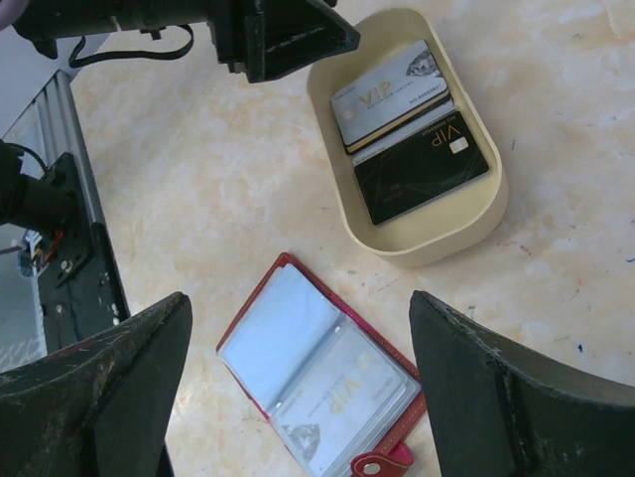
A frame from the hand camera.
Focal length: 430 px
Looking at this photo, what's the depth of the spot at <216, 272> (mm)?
approx. 388 millimeters
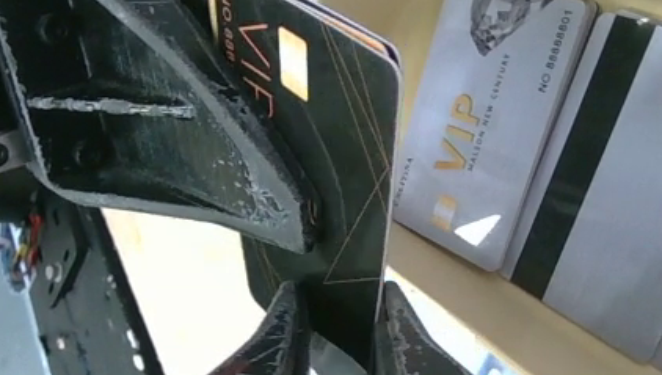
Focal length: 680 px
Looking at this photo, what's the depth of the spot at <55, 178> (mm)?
approx. 164 millimeters
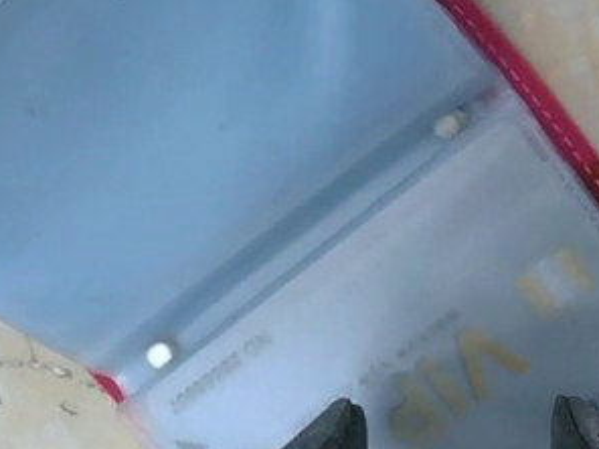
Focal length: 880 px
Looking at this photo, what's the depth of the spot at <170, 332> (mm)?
approx. 166 millimeters
